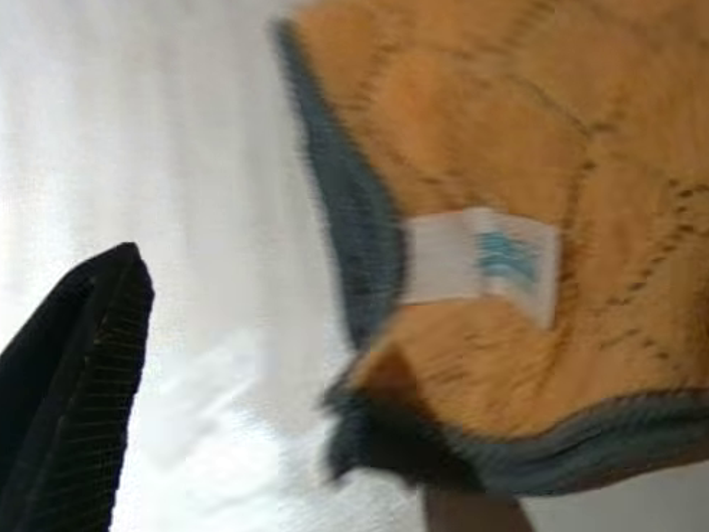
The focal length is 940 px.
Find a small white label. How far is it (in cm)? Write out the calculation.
Position in the image: (482, 254)
Endpoints: (475, 296), (490, 210)
Size in the image = sqrt((490 - 475)^2 + (296 - 210)^2) = 87 px
Physical size ≈ 1.8 cm
Distance = focal length * physical size / size in the image = 940 * 1.8 / 87 = 19.4 cm
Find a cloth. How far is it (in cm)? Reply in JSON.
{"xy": [641, 84], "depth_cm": 19.0}
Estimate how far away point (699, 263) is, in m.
0.187
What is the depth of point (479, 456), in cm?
19.5
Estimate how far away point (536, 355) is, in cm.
18.7
